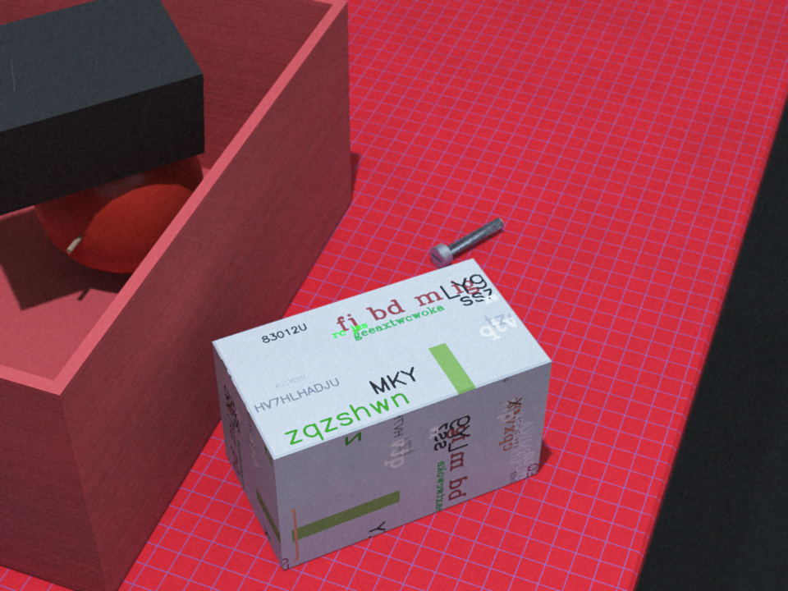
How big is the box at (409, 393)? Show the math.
Real size ≈ 14.0 cm
Edge pixels: (230, 462), (539, 344)
Size in the image = √((539 - 230)² + (462 - 344)²) = 331 px
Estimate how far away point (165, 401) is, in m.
0.529
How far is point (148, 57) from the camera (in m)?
0.567
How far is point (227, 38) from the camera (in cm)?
65.2
